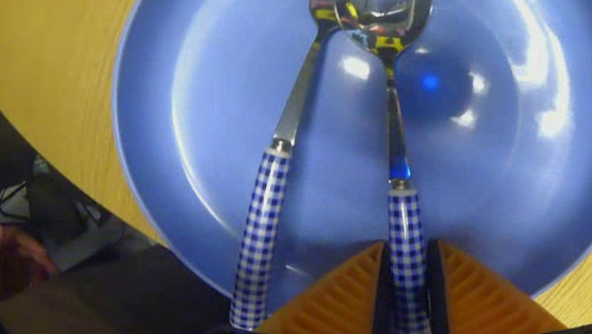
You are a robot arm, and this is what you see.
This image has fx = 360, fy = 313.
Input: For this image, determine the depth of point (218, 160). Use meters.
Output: 0.158 m.
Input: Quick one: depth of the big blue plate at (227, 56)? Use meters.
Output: 0.144 m.
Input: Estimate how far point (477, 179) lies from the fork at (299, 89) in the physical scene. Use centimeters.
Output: 8.2 cm.
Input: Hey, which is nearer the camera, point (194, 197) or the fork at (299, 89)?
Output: The fork at (299, 89).
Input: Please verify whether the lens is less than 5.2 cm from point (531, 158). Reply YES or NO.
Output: NO.
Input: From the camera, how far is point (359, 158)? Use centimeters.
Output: 14.5 cm.
